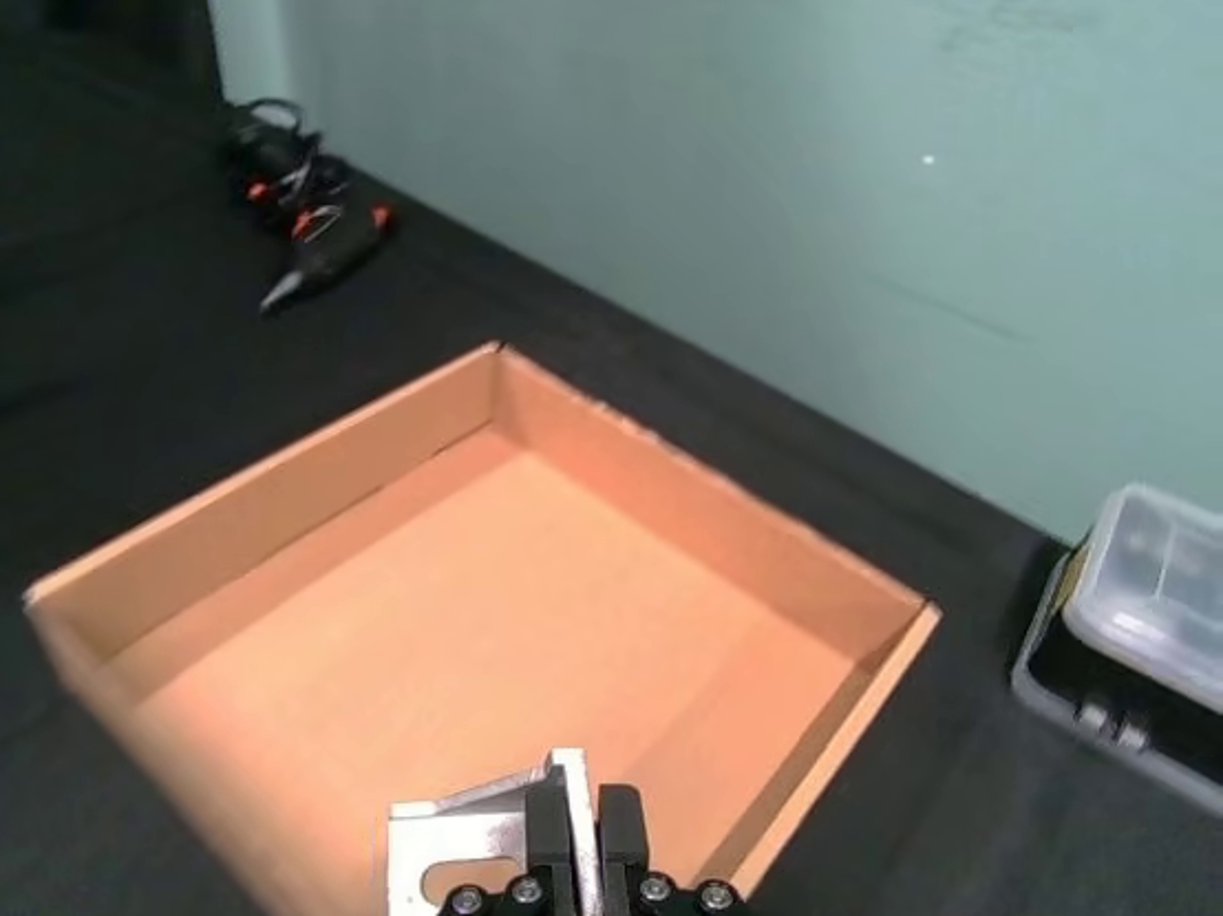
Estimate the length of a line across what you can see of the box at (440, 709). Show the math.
Actual size ≈ 21.5 cm
Edges: (203, 837), (792, 520)
Apparent size = √((792 - 203)² + (837 - 520)²) = 669 px
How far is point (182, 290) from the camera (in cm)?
44.3
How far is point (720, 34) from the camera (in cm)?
64.9
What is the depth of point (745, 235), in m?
0.713
